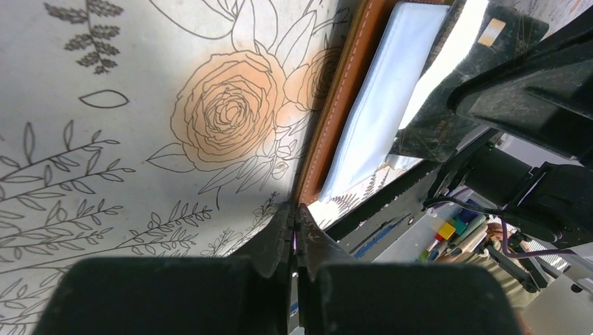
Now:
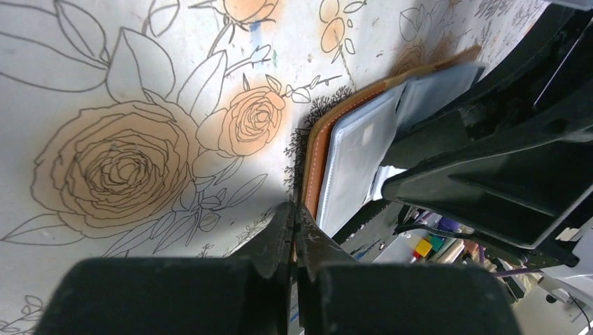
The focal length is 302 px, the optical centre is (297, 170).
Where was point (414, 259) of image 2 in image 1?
[436, 242]
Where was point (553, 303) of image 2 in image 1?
[579, 293]
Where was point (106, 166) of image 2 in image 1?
[219, 106]
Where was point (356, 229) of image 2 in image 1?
[389, 200]
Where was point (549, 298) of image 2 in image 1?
[574, 287]
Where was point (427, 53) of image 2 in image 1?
hidden
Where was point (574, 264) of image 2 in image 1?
out of view
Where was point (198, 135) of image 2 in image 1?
[285, 87]
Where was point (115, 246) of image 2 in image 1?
[212, 181]
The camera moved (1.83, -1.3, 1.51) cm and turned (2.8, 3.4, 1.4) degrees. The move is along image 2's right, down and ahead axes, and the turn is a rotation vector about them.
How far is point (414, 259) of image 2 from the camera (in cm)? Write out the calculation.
Match in image 1: (436, 242)
Lens distortion: small
With the camera's turn undone = (436, 242) rotated by (-2.8, -3.4, -1.4) degrees = (418, 253)
Shift in y = 253 - 259 = -6 px, too small to triangulate
Estimated depth ≈ 75.6 cm
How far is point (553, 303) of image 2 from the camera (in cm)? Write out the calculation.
Match in image 1: (579, 293)
Lens distortion: small
With the camera's turn undone = (579, 293) rotated by (-2.8, -3.4, -1.4) degrees = (555, 297)
Shift in y = 297 - 303 = -6 px, too small to triangulate
Estimated depth ≈ 86.7 cm
